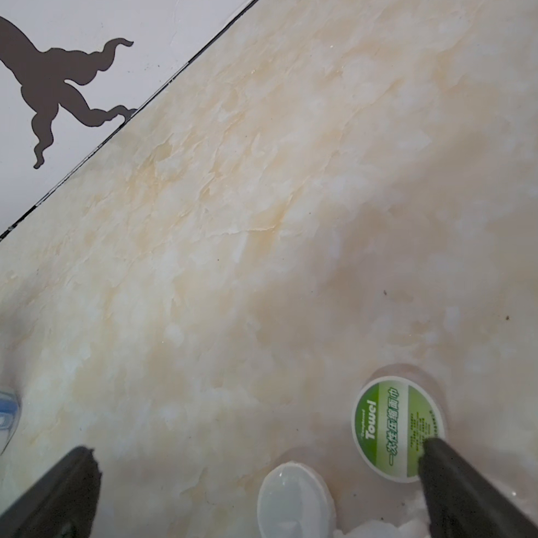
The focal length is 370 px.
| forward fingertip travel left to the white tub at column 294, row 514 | 6.0 cm |
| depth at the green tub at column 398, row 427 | 19.4 cm |
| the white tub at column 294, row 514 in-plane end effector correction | 1.9 cm to the right; 12.3 cm down |
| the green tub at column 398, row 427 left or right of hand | right |
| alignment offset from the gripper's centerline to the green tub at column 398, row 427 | 7.3 cm to the right; 7.5 cm down |
